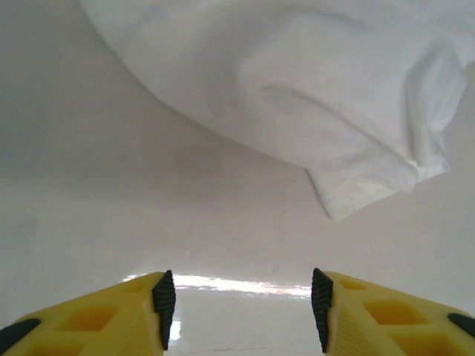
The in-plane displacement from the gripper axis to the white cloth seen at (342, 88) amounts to 6.6 cm right and 4.2 cm up.
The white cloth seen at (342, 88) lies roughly 15.1 cm from the fingertips.
